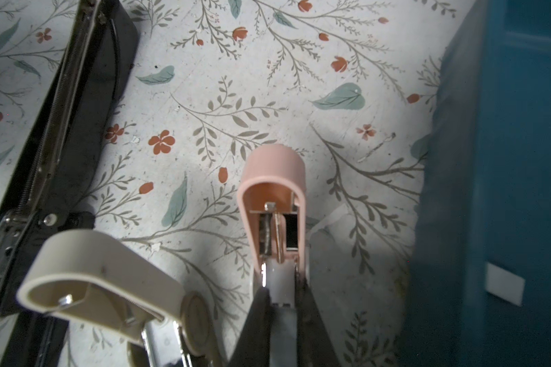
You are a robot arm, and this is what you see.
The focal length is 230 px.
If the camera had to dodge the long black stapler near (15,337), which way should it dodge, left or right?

Right.

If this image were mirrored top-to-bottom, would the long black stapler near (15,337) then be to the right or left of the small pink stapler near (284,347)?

Left.

